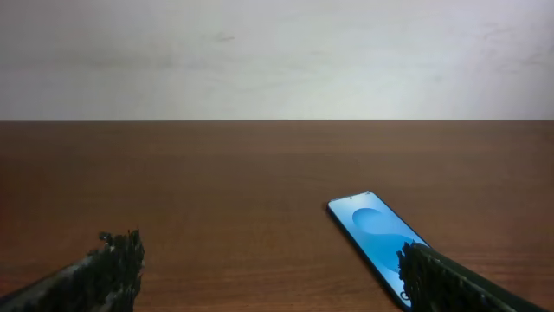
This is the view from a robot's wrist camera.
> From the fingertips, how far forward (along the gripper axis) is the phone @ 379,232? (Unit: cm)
That'd be 18.5 cm.
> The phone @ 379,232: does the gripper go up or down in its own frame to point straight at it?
It's down.
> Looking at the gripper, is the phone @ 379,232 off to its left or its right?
right
